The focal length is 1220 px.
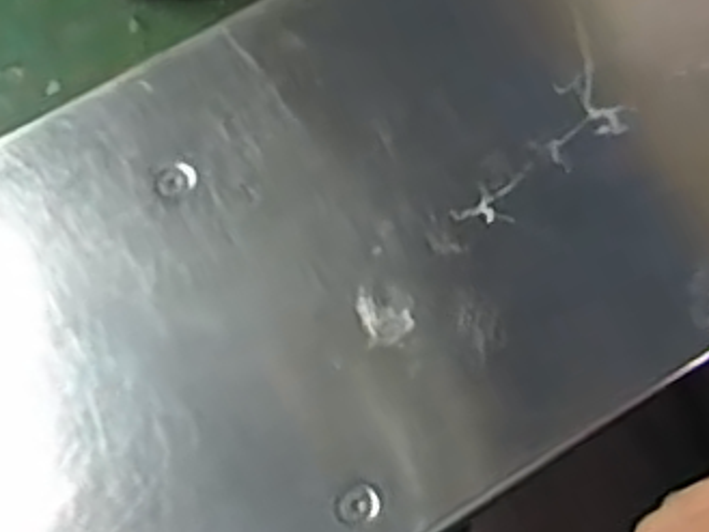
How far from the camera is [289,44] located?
54.1 centimetres

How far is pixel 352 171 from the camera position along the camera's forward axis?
520mm

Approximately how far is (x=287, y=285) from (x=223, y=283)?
0.085ft

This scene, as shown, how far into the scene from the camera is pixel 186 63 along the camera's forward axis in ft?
1.802

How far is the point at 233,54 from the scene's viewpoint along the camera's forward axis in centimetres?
54.6

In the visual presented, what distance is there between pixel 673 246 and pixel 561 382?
74mm

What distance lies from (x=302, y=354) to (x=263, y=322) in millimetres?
21

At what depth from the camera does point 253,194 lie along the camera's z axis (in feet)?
1.730

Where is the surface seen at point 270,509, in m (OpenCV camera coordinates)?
(-0.030, 0.092, 0.489)

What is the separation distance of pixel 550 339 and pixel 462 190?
0.238 ft

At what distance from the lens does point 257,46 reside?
545 millimetres

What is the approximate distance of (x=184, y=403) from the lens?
0.503 metres

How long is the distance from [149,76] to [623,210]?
0.212 metres

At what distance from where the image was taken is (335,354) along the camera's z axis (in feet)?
1.652

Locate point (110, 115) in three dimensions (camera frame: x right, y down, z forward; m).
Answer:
(-0.100, -0.065, 0.546)

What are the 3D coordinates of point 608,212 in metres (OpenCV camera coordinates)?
(0.105, -0.022, 0.501)

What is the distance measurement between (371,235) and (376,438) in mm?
82

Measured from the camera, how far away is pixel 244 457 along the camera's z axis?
49.5 cm
